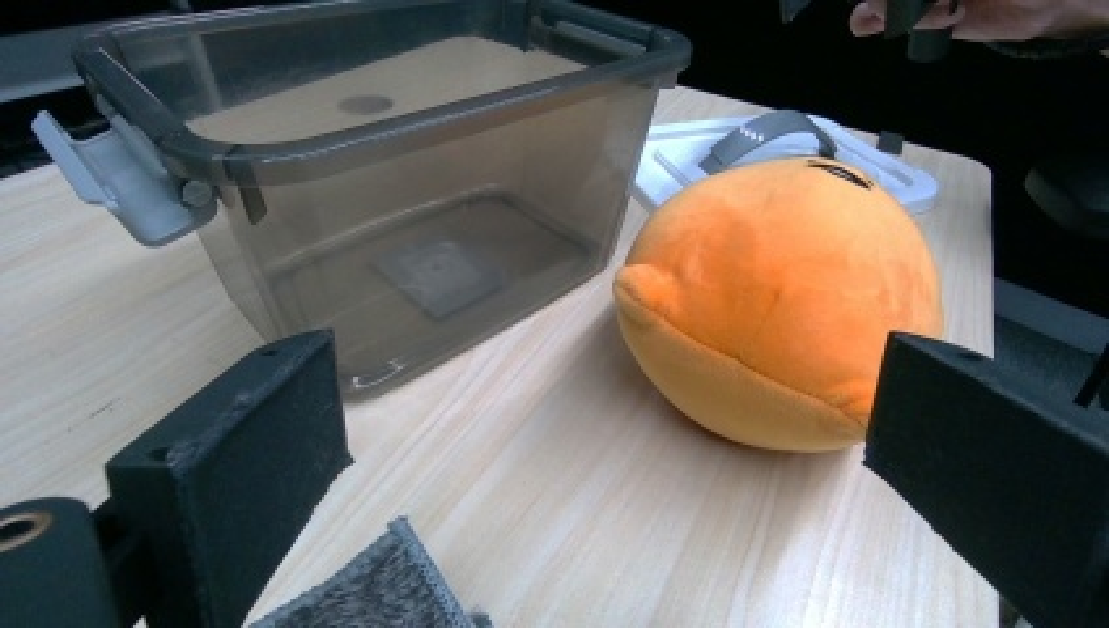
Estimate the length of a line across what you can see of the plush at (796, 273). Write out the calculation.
True size ~ 12.1 cm
Opposite edges: (689, 418), (867, 178)
Size in the image = sqrt((867 - 689)**2 + (418 - 178)**2) = 299 px
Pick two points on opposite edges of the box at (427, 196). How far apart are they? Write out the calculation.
True size ~ 23.2 cm
Opposite edges: (82, 196), (629, 196)
Size in the image = 629 - 82 = 547 px
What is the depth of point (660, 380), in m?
0.23
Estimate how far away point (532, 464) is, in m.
0.24
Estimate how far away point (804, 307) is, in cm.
19.2
